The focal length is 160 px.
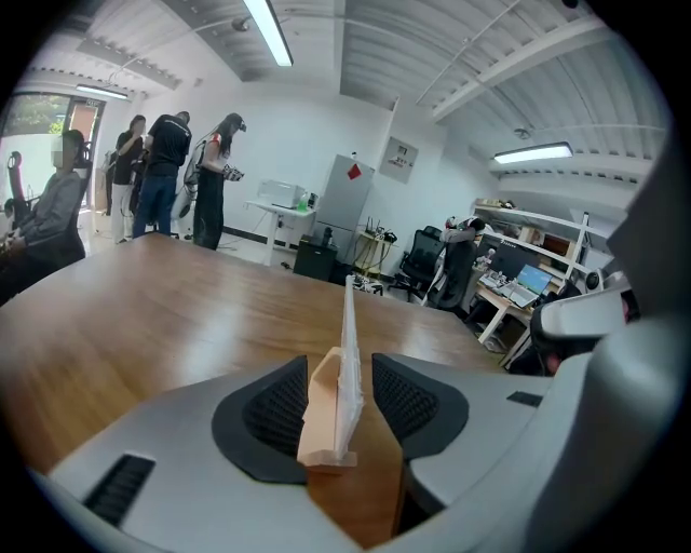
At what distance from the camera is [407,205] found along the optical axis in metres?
2.35

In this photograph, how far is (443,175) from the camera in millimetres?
2263

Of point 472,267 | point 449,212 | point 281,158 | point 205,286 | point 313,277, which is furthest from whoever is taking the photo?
point 449,212

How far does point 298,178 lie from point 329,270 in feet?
5.25

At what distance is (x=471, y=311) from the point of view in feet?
4.15

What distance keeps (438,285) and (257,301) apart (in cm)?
164.7

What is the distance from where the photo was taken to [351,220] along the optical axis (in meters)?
2.04

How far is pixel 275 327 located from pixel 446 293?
1589 millimetres

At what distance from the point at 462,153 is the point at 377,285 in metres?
2.92

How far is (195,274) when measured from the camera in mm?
261

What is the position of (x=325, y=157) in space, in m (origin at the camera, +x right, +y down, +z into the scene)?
(-0.251, -1.765, 2.158)

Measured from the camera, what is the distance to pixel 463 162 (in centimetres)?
221.1

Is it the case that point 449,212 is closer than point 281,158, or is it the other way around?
point 281,158

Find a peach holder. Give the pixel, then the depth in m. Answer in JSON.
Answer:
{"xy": [320, 416], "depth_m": 0.130}

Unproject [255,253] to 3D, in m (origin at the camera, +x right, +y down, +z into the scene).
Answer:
(-1.250, -0.293, 2.181)

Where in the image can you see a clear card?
(348,323)

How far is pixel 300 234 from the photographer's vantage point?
8.390 ft

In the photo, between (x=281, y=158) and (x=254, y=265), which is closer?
(x=254, y=265)

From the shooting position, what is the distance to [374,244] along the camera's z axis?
7.374 feet
